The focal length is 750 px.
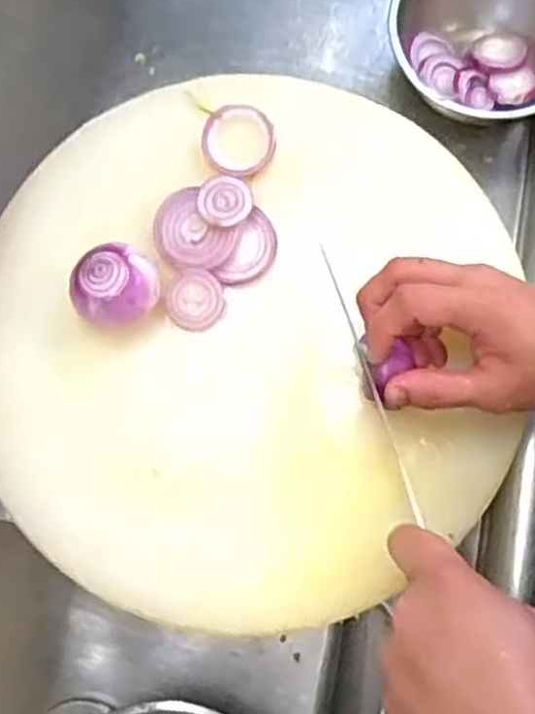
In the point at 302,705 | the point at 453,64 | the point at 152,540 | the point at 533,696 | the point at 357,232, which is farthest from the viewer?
the point at 302,705

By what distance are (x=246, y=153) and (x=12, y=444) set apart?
238mm

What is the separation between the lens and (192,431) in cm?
48.9

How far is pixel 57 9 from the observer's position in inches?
24.94

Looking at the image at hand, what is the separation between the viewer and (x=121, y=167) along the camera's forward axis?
19.91 inches

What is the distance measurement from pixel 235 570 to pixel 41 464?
13.3cm

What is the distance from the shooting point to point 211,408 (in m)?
0.495

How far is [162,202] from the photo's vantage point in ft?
1.645

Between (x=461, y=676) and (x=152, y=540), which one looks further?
(x=152, y=540)

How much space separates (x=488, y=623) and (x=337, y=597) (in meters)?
0.128

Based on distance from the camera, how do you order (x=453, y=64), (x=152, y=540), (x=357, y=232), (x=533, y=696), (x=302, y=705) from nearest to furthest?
(x=533, y=696), (x=152, y=540), (x=357, y=232), (x=453, y=64), (x=302, y=705)

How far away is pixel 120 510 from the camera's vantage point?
18.24 inches

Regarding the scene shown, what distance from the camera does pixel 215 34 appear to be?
24.46 inches

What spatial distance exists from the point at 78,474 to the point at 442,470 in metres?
0.223

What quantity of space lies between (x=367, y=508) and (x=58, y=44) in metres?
0.455

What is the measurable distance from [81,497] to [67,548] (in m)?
0.030

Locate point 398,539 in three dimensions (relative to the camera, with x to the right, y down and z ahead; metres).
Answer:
(0.069, 0.095, 0.395)

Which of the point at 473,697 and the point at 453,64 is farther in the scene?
the point at 453,64

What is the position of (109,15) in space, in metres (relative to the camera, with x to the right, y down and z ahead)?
(-0.138, -0.297, 0.641)

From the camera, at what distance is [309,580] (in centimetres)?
45.8

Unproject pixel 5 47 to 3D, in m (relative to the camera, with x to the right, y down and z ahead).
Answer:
(-0.215, -0.255, 0.613)

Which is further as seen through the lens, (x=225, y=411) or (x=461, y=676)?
(x=225, y=411)

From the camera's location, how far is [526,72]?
0.574 meters
